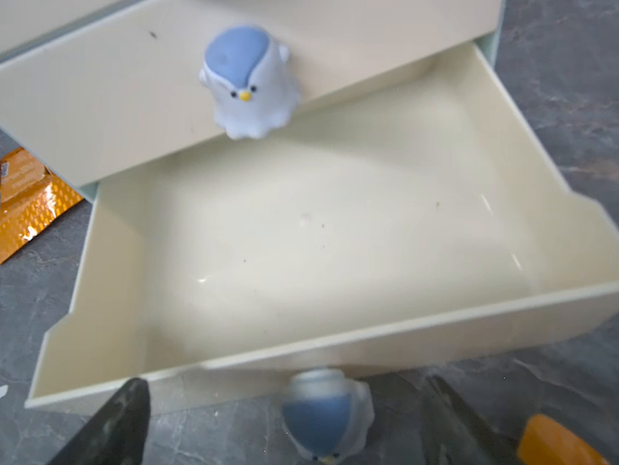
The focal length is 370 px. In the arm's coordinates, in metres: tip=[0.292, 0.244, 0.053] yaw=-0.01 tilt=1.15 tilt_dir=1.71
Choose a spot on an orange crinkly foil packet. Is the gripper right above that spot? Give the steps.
Orange crinkly foil packet: at (28, 206)
Spot straight below the gripper: (300, 396)
Offset right in the picture ≈ -0.177 m
Offset up in the picture ≈ 0.107 m
Picture right, in the arm's axes = (cos(yaw), sin(yaw)) = (cos(-0.01), sin(-0.01)) = (1.000, -0.010)
Picture up, in the arm's axes = (-sin(yaw), cos(yaw)) = (0.010, 1.000)
Move = offset right × picture right + offset up × picture up = -0.177 × (1.000, -0.010) + 0.107 × (0.010, 1.000) = (-0.176, 0.109) m
Target = tip + move = (0.292, 0.244) + (-0.176, 0.109) = (0.116, 0.353) m
Length of the move = √((-0.176)² + 0.109²) = 0.207 m
Lined up (within 0.02 m)? 0.207 ≥ 0.02, so no
